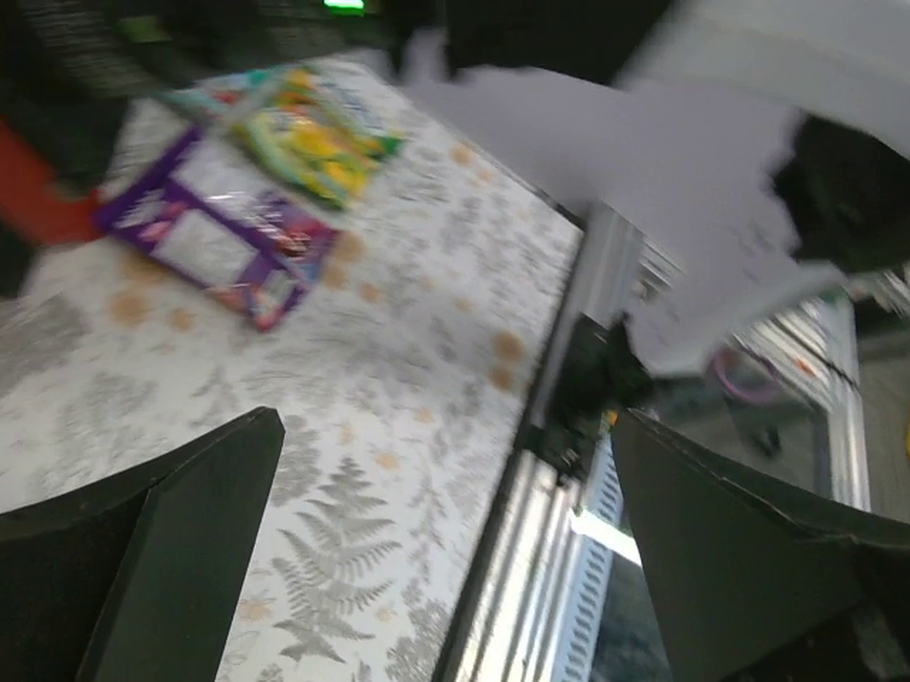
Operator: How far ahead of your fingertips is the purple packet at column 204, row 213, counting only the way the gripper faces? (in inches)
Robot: Approx. 12.1 in.
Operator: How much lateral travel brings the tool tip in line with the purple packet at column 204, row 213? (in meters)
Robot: 0.213 m to the left, more or less.
